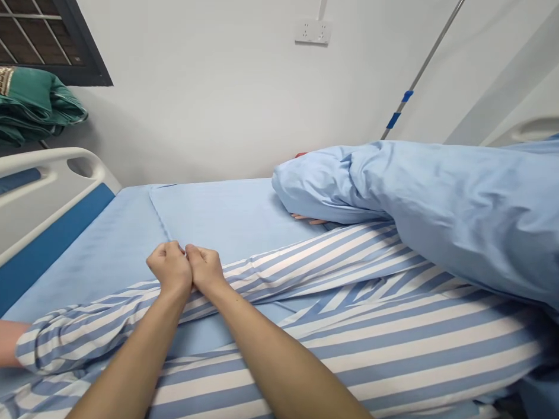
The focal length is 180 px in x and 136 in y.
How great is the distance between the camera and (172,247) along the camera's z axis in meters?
0.28

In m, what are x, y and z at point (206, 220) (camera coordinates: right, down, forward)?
(-0.245, 0.047, 0.581)

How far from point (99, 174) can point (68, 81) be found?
0.62 m

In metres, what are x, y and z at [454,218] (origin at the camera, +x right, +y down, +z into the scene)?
(0.249, 0.017, 0.307)

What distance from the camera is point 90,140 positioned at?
87.7 cm

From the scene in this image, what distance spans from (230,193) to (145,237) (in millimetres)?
376

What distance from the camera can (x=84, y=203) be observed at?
0.49 m

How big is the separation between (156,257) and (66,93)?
3.753ft

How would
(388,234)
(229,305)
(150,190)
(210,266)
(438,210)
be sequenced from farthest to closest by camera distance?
(150,190) > (388,234) > (438,210) > (210,266) > (229,305)

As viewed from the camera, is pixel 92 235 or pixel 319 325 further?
pixel 92 235

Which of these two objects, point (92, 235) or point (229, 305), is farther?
point (92, 235)

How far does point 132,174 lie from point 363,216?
4.518 feet

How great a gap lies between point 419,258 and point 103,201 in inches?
37.41

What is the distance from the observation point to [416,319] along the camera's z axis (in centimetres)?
30.4

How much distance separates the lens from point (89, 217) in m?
0.51

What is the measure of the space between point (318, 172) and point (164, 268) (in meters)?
0.44

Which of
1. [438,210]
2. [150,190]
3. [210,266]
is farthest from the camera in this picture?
[150,190]

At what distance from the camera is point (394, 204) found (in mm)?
377

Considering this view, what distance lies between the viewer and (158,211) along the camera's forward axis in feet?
1.94

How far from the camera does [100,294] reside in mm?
336

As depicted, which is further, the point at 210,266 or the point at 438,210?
the point at 438,210

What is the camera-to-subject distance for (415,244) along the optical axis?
0.39 m

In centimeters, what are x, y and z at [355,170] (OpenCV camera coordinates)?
(17.0, -11.8, 45.5)
